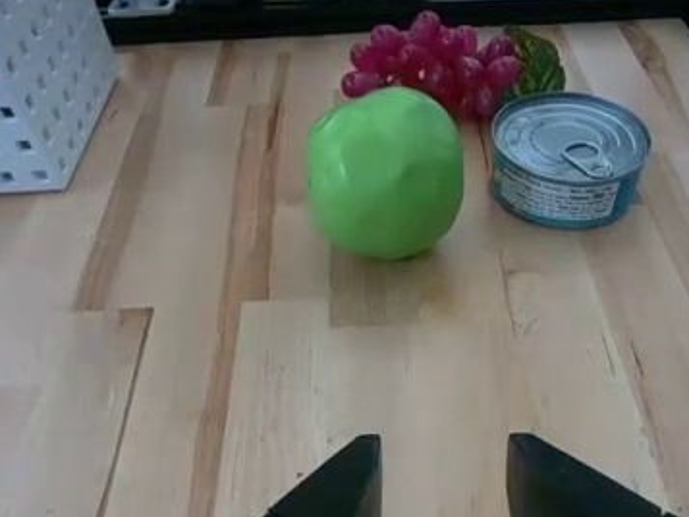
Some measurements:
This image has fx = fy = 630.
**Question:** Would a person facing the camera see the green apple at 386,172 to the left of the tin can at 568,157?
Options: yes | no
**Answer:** no

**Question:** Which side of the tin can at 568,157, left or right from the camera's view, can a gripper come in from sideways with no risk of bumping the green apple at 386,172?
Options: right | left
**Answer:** right

